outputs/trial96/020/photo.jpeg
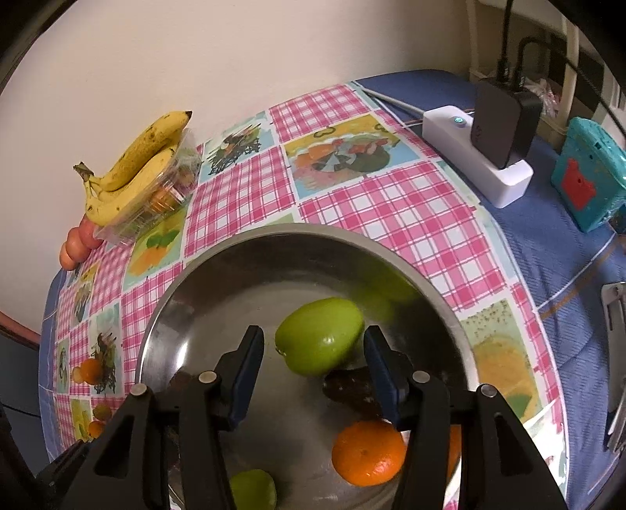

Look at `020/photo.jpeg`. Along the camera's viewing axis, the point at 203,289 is 172 mm out.
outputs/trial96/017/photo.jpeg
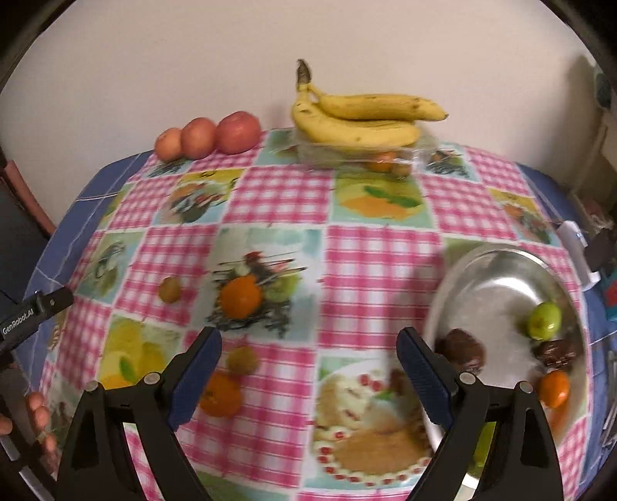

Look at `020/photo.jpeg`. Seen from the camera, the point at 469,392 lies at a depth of 66 mm.
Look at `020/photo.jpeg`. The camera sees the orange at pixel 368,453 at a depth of 88 mm.
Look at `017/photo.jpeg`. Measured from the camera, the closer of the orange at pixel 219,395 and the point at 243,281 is the orange at pixel 219,395.
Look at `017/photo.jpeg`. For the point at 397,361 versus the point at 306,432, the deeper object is the point at 397,361.
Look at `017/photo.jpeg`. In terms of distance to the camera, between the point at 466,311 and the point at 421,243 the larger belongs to the point at 421,243.
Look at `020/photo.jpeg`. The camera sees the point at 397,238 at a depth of 156 mm.
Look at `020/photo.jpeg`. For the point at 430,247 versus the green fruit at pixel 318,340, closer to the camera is the green fruit at pixel 318,340.
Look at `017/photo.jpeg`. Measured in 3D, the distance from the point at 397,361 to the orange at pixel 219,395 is 139 mm.
